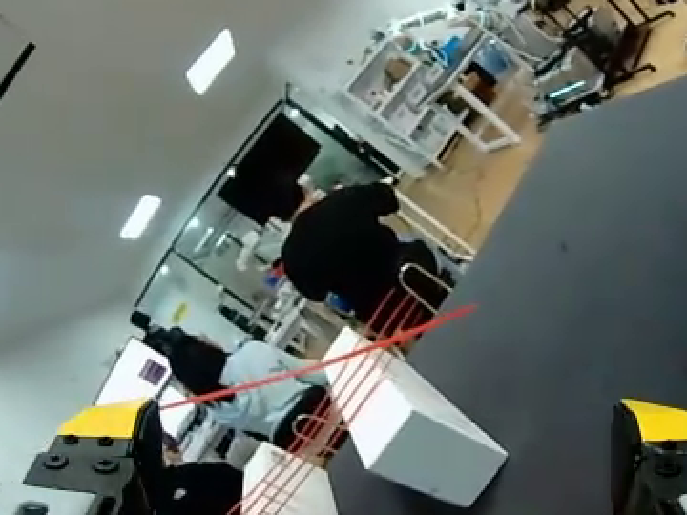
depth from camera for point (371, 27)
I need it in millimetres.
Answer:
4556 mm
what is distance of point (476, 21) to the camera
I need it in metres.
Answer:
2.278 m
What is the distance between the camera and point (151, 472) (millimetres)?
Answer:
79 mm
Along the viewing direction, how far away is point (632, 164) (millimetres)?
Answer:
354 mm
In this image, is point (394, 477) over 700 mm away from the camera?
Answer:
no
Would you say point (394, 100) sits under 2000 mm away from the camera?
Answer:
no
